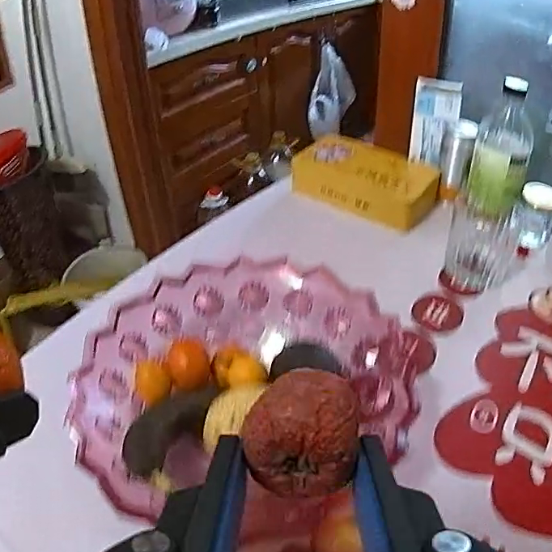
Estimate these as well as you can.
left or right: which way does the small wrinkled brown-red fruit at pixel (x=303, y=429) go to reach the small orange at pixel (x=185, y=360)?
left
When the small wrinkled brown-red fruit at pixel (x=303, y=429) is the comparison point, does the small orange at pixel (x=185, y=360) sit closer to the camera or farther from it?
farther
Do you think the small wrinkled brown-red fruit at pixel (x=303, y=429) is too wide for the gripper fingers if they open to 1 cm?
yep
